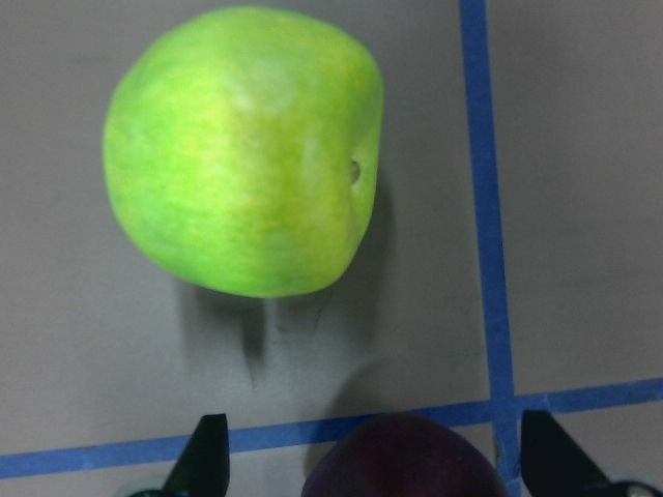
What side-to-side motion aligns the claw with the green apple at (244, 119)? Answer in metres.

0.031 m to the left

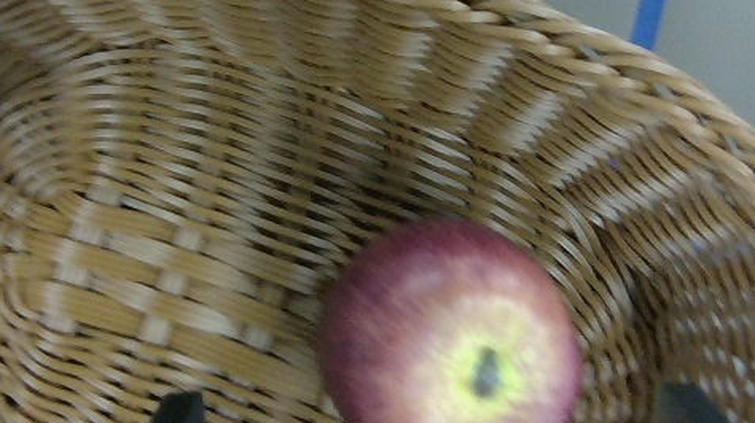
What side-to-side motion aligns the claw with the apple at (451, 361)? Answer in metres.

0.010 m to the right

